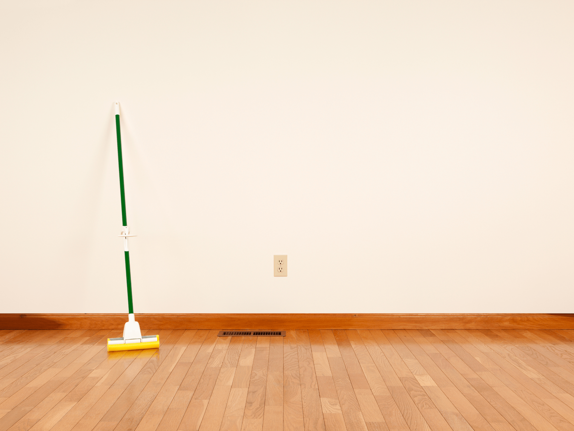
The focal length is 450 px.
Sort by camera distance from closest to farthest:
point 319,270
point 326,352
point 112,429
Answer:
1. point 112,429
2. point 326,352
3. point 319,270

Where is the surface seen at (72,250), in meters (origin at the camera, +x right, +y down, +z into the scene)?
(-1.05, 0.17, 2.22)

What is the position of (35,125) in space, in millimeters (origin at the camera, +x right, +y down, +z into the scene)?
(-1214, -434, 2178)

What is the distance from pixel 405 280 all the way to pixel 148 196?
132 centimetres

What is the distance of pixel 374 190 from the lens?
7.20 ft

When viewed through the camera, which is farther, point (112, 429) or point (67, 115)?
point (67, 115)

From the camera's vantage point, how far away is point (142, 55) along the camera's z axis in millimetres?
2152

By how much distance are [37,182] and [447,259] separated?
2.03 metres

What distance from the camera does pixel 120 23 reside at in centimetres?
215

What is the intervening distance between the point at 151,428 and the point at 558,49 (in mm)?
2349

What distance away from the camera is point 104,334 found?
214cm

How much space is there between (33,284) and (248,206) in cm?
114

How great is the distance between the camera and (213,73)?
216 cm

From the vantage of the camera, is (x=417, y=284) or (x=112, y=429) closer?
(x=112, y=429)

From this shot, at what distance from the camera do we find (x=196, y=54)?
2.15m

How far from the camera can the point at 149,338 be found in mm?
1969

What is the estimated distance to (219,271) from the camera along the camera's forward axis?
7.29 feet

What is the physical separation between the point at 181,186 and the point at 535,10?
188cm

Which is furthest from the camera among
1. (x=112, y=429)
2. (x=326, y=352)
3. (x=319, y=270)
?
(x=319, y=270)

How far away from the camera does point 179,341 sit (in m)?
2.03

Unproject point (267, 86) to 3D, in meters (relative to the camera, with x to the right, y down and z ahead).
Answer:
(-0.09, -0.62, 2.16)

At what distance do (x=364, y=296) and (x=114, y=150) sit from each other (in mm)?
1409

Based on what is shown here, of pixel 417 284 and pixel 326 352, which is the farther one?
pixel 417 284
